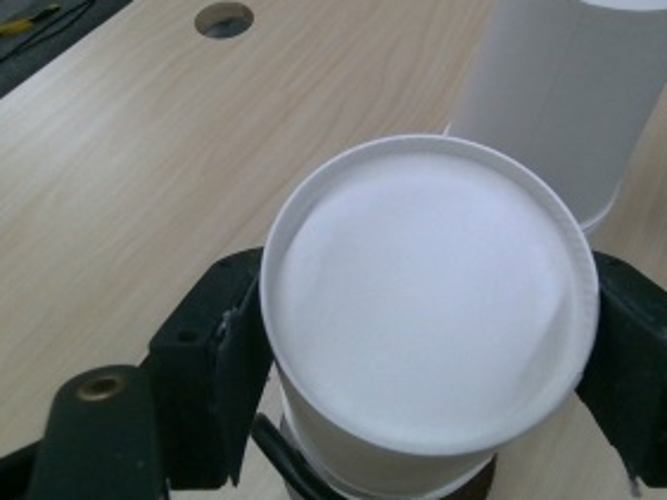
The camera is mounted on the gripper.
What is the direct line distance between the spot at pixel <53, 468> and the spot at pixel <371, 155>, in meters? roughly 0.064 meters
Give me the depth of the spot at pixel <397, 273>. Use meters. roughly 0.083 meters
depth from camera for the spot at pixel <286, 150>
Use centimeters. roughly 36.1 centimeters
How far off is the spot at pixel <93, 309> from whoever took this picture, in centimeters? roughly 31.0 centimeters
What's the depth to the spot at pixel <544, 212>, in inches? roughly 3.4 inches
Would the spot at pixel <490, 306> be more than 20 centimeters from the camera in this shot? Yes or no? no
